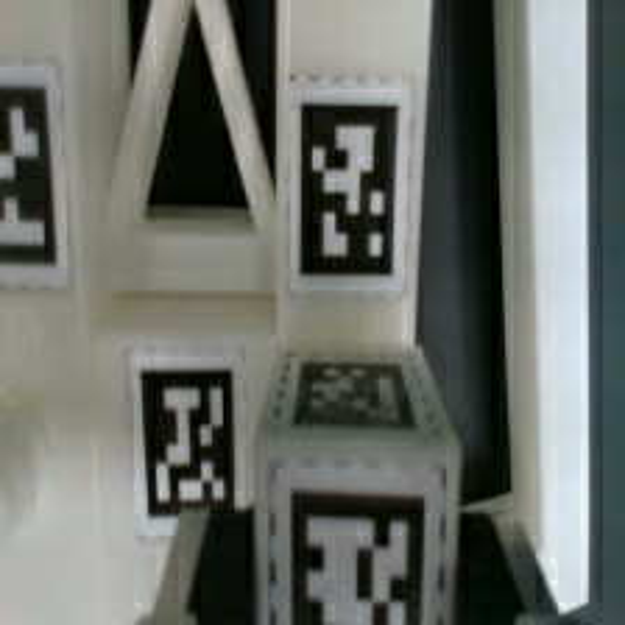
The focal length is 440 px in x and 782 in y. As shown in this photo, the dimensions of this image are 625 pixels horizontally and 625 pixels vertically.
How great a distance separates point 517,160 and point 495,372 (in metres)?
0.06

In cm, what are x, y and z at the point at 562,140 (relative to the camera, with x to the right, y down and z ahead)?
(8.9, -3.4, 16.0)

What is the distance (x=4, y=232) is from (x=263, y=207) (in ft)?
0.18

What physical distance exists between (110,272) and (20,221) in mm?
18

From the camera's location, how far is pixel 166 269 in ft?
0.34

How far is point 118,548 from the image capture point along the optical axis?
4.19 inches

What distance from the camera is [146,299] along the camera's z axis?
104 mm

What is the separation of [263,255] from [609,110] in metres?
0.17

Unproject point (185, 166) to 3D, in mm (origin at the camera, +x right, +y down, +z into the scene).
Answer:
(-55, -33, 184)

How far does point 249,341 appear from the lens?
0.10 m

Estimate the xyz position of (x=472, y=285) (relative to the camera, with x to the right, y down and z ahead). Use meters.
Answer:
(0.069, -0.005, 0.196)

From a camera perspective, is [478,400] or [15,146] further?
[478,400]

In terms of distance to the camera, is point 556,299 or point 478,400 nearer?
point 556,299

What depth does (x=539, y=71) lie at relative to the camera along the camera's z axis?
0.513ft

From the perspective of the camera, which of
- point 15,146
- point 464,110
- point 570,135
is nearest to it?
point 15,146

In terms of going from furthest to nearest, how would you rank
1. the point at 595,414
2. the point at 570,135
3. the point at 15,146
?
1. the point at 595,414
2. the point at 570,135
3. the point at 15,146

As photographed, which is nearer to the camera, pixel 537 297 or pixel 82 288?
pixel 82 288

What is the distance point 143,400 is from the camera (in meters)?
0.10

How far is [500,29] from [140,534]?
161mm

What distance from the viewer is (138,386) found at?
10.0cm

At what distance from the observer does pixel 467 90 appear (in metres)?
0.18

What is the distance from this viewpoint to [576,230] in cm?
16.5

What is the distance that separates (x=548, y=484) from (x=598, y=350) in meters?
0.05
